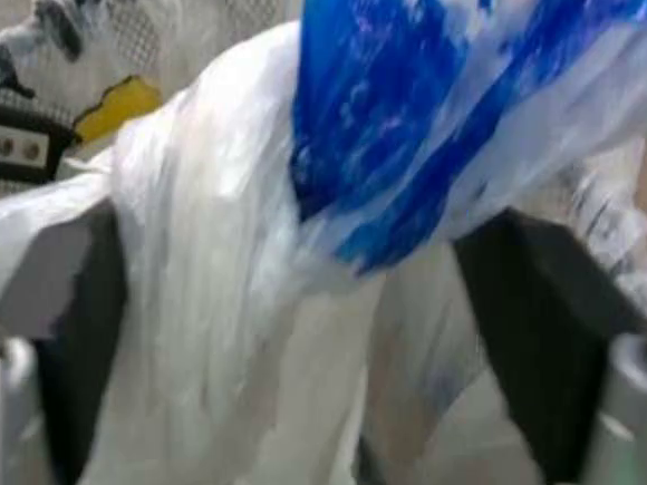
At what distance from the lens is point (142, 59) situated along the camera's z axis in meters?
0.211

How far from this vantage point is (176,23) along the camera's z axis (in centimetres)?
21.1

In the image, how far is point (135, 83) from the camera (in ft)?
0.695

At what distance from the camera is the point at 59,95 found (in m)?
0.204

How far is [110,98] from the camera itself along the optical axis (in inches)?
8.31

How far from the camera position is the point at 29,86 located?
19.6cm

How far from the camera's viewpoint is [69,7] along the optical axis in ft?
0.648

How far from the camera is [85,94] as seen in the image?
208 mm
